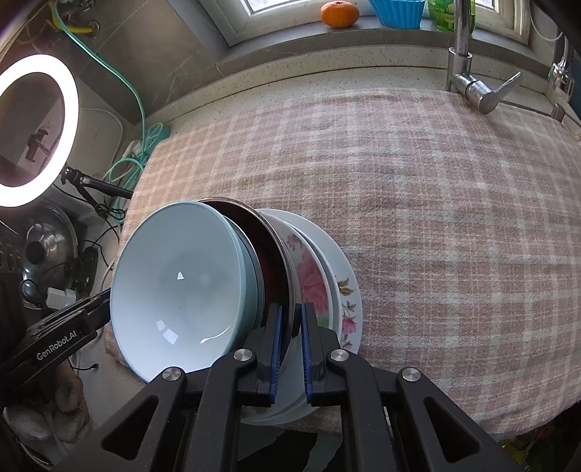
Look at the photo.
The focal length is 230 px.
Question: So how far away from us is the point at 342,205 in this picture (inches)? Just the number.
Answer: 9.0

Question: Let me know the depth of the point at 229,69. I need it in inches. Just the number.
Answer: 15.9

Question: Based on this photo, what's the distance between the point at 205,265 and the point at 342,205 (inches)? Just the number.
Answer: 5.8

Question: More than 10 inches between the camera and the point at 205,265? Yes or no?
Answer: No.

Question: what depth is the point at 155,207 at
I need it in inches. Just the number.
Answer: 13.3

